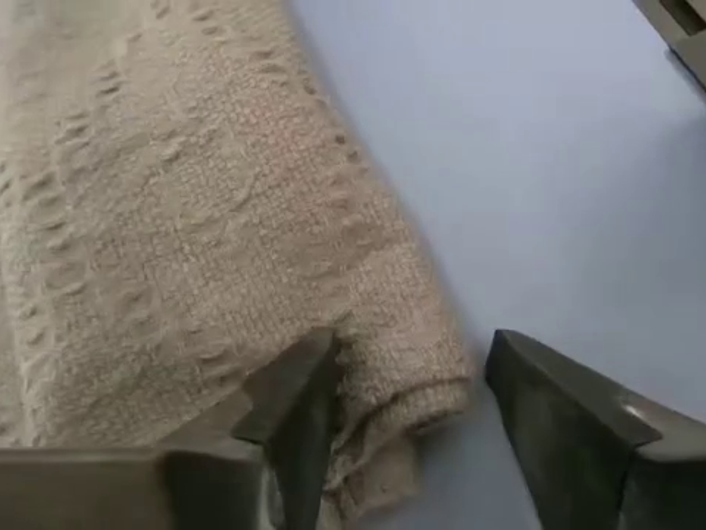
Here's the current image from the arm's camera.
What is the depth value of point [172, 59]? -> 0.134 m
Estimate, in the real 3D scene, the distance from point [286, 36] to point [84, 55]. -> 0.062 m
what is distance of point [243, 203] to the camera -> 0.117 m
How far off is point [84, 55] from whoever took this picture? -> 0.143 m
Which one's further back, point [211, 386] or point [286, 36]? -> point [286, 36]
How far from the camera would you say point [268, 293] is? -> 0.111 m
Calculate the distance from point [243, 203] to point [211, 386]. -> 0.043 m
